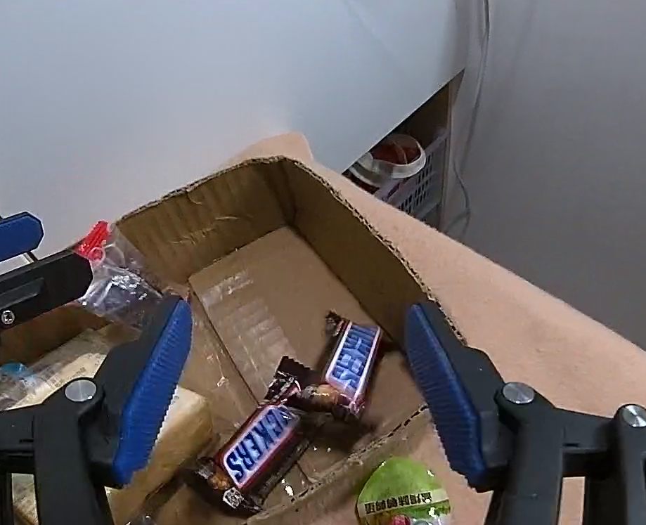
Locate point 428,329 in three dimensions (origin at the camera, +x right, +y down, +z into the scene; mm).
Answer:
(26, 17, 106)

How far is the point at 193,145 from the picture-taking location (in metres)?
0.33

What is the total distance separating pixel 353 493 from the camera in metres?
0.19

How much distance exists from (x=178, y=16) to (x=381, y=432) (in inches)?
11.44

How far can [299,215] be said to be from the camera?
0.883 ft

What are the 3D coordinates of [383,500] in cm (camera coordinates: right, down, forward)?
(2.8, 10.6, 17.1)

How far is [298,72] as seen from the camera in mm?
371

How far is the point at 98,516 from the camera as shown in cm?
5.0

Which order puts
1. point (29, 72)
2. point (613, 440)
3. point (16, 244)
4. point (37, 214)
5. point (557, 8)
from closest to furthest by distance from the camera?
point (613, 440) < point (16, 244) < point (29, 72) < point (37, 214) < point (557, 8)

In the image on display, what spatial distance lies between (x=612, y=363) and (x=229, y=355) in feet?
0.70

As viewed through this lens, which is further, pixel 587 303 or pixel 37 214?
pixel 587 303

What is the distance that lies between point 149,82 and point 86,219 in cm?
11.3

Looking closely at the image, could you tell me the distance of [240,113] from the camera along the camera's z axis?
34.9 centimetres

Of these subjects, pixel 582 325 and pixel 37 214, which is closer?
pixel 582 325

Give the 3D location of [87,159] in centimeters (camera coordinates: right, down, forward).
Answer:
(-16.5, -6.8, 26.6)

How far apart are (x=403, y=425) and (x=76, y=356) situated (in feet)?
0.50

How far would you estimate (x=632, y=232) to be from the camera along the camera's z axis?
0.56 metres

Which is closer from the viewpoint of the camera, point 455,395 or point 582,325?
point 455,395

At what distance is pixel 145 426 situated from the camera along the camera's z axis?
79mm

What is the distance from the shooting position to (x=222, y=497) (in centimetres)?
17.8

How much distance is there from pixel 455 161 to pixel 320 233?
23.58 inches

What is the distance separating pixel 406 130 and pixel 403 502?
25.33 inches

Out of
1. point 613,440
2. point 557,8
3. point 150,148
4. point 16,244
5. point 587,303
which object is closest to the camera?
point 613,440
